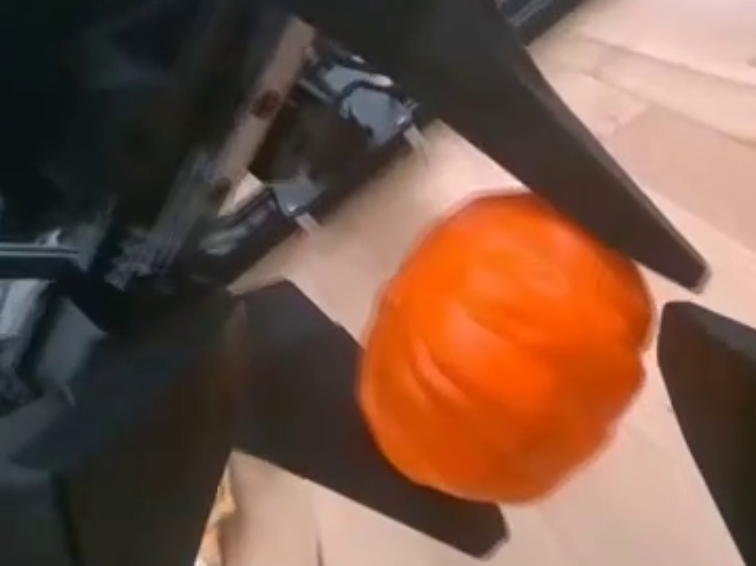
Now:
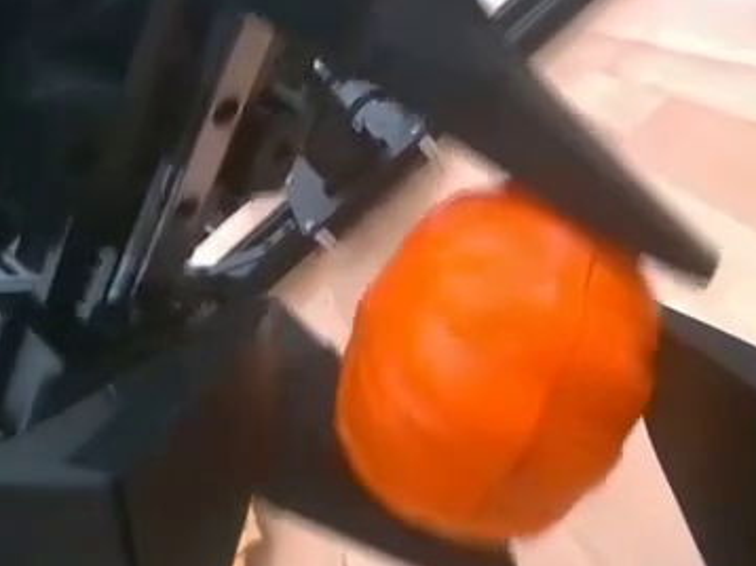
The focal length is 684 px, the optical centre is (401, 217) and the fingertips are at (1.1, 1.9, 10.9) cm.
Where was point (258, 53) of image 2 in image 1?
[298, 52]
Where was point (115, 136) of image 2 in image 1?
[165, 122]
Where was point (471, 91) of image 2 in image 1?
[502, 97]
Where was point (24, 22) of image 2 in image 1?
[90, 12]
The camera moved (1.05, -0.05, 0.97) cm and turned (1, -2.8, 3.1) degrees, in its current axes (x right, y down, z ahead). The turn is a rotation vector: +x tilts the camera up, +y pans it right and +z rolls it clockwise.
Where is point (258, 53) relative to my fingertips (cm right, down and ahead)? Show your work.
Match in image 1: (298, 52)
Lens distortion: small
With the camera's turn undone = (298, 52) rotated by (-1, 2.8, -3.1) degrees = (324, 70)
Disparity in x = 324 - 258 = 66 px
Pixels from centre = 324 - 401 = -77 px
Depth = (focal length × move right - pixels from centre × move ahead) / disparity = (684 × 1.05 - (-77) × 0.97) / 66 = (718.2 - (-74.69)) / 66 = 792.89 / 66 = 12.0 cm
Right of the camera = (x - centre x) × depth / focal length = (258 - 401) × 12.0 / 684 = -2.5 cm
Down from the camera = (y - centre y) × depth / focal length = (53 - 217) × 12.0 / 684 = -2.9 cm
From the fingertips = (right, down, depth) - fingertips = (-2.5, -2.9, 12.0) - (1.1, 1.9, 10.9) = (-3.6, -4.8, 1.1) cm
Between the fingers? no
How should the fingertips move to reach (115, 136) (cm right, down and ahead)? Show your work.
Match in image 1: (165, 122)
Lens distortion: small
With the camera's turn undone = (165, 122) rotated by (-1, 2.8, -3.1) degrees = (198, 147)
Disparity in x = 198 - 115 = 83 px
Pixels from centre = 198 - 401 = -203 px
Depth = (focal length × move right - pixels from centre × move ahead) / disparity = (684 × 1.05 - (-203) × 0.97) / 83 = (718.2 - (-196.91)) / 83 = 915.11 / 83 = 11.0 cm
Right of the camera = (x - centre x) × depth / focal length = (115 - 401) × 11.0 / 684 = -4.6 cm
Down from the camera = (y - centre y) × depth / focal length = (136 - 217) × 11.0 / 684 = -1.3 cm
From the fingertips = (right, down, depth) - fingertips = (-4.6, -1.3, 11.0) - (1.1, 1.9, 10.9) = (-5.7, -3.2, 0.1) cm
Between the fingers? no
